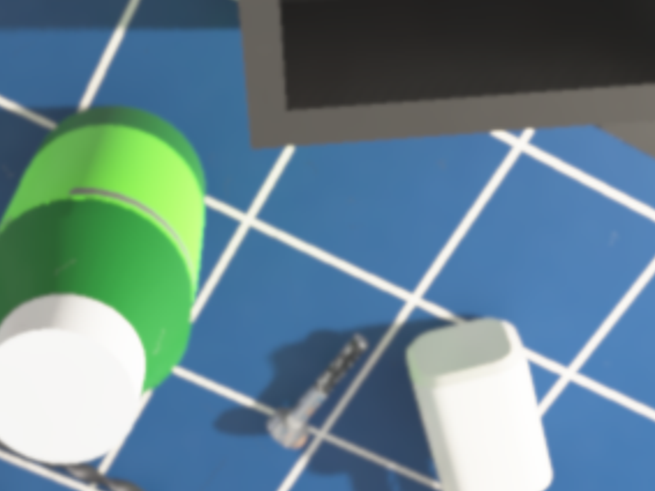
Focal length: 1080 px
Measured from the camera, the farther of the bottle at (89, 283) and the charger at (480, 415) is the charger.
The z-distance from the camera to the bolt at (295, 420) is 315 millimeters.
The depth at the spot at (202, 348) is 312 millimeters.
